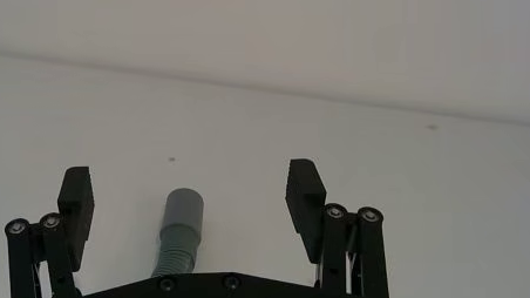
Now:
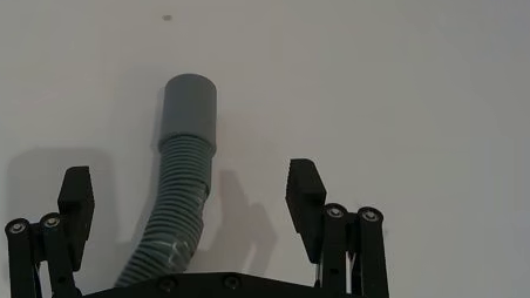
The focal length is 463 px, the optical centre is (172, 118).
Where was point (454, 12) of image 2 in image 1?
[390, 157]
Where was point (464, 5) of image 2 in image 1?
[398, 152]
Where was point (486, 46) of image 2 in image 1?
[414, 180]
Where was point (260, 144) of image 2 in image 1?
[236, 244]
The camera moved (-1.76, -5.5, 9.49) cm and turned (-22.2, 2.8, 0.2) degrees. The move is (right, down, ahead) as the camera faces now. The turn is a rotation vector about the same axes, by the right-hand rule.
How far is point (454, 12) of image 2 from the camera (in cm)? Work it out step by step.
In image 1: (390, 157)
Lens distortion: small
Corrected for the turn = (390, 157) rotated by (22.2, -2.8, -0.2) degrees = (371, -27)
Parallax in x = 371 − 454 = -83 px
Pixels from centre = 371 − 172 = 199 px
Depth = (focal length × move right − pixels from centre × move ahead) / parallax = (463 × (-1.76) − 199 × 9.49) / (-83) = (-814.88 − 1888.51) / (-83) = -2703.39 / (-83) = 32.6 cm
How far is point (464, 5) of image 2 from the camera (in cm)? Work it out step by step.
In image 1: (398, 152)
Lens distortion: small
Corrected for the turn = (398, 152) rotated by (22.2, -2.8, -0.2) degrees = (380, -32)
Parallax in x = 380 − 464 = -84 px
Pixels from centre = 380 − 172 = 208 px
Depth = (focal length × move right − pixels from centre × move ahead) / parallax = (463 × (-1.76) − 208 × 9.49) / (-84) = (-814.88 − 1973.92) / (-84) = -2788.8 / (-84) = 33.2 cm
